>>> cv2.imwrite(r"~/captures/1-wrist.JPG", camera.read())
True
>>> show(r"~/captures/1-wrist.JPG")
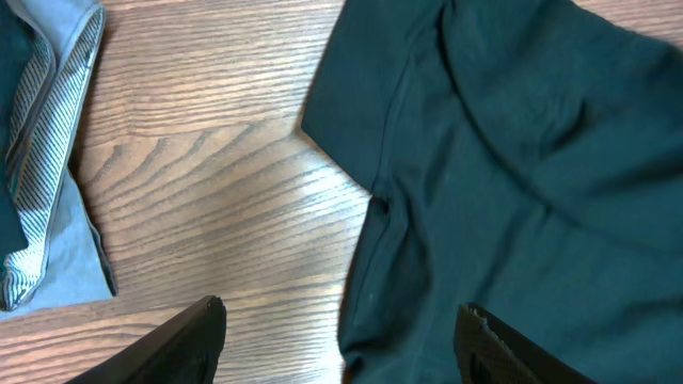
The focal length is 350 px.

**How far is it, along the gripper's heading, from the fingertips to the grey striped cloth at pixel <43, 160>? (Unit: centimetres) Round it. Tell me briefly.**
Approximately 12cm.

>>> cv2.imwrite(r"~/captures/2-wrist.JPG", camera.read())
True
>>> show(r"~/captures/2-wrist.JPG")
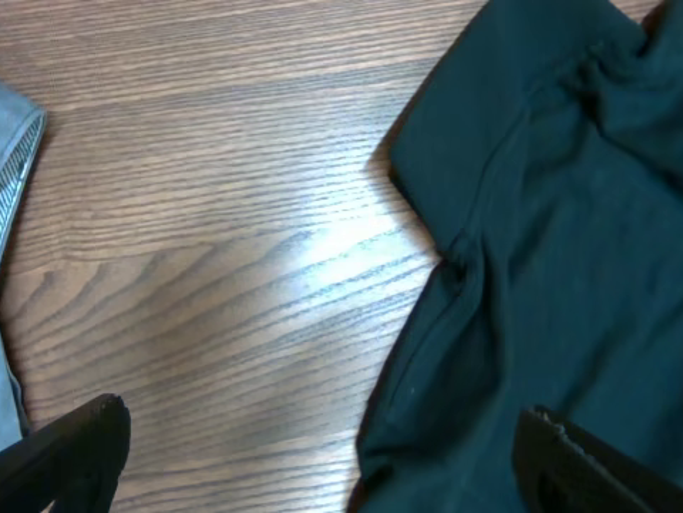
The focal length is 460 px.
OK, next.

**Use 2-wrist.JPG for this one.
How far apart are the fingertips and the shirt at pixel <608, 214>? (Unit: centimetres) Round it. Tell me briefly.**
27cm from the fingertips.

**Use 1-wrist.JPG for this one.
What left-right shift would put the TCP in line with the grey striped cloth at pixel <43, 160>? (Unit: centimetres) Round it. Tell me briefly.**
Probably 18cm left.

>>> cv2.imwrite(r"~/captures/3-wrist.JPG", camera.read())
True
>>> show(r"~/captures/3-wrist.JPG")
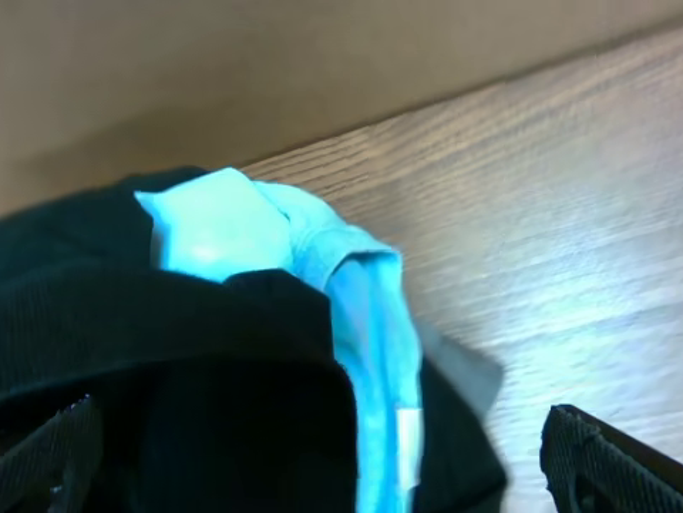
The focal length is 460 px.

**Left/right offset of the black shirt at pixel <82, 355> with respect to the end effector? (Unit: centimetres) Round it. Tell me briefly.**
For the black shirt at pixel <82, 355>: 5cm left.

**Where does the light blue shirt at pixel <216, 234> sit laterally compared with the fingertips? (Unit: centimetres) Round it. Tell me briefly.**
That's 4cm left.

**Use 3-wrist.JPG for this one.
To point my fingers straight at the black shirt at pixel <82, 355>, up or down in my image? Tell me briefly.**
In the picture, up.

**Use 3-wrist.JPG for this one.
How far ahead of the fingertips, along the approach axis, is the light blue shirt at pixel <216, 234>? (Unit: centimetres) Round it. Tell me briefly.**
Roughly 10cm.

